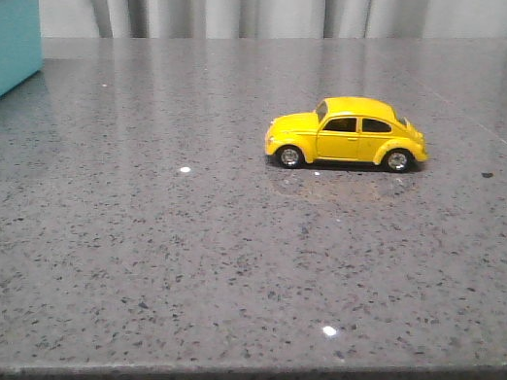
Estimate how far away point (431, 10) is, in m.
0.80
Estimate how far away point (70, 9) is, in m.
0.73
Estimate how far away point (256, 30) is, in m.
0.82
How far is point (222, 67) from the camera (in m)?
0.77
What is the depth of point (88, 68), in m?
0.77
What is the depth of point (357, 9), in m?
0.73
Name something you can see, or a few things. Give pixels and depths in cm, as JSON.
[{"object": "yellow toy beetle car", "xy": [368, 130], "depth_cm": 30.3}]
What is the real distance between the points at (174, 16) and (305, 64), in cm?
22.5
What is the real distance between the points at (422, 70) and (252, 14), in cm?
31.4
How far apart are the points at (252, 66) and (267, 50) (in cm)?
7.1
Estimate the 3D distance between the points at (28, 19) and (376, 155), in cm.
39.6
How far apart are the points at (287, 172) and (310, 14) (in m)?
0.49
